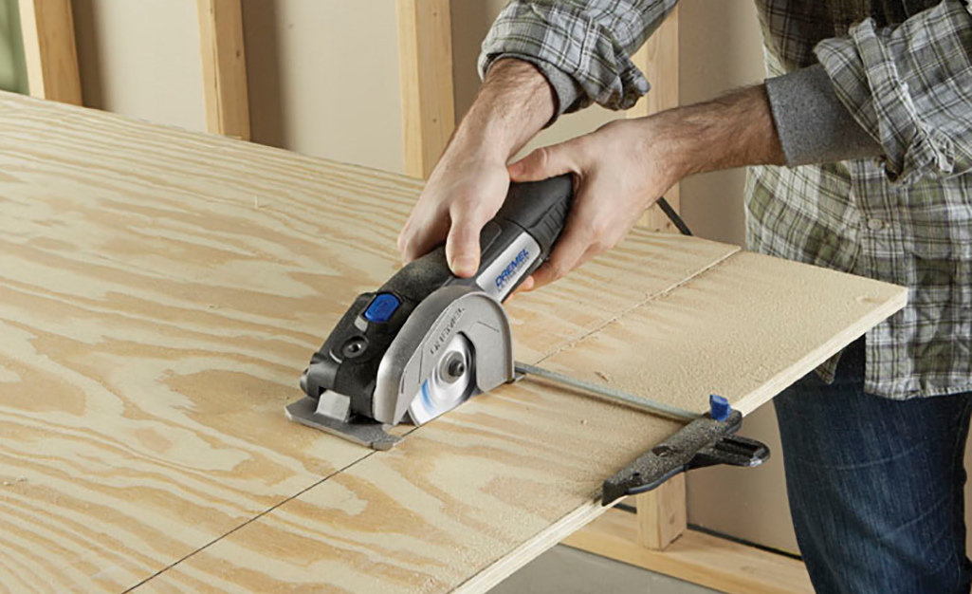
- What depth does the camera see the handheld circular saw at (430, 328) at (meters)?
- Relative to the camera, the handheld circular saw at (430, 328) sits at a depth of 1.25 m.
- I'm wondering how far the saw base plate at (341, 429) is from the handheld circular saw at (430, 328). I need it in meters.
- Taking depth into account, the handheld circular saw at (430, 328) and the saw base plate at (341, 429) are 0.09 m apart.
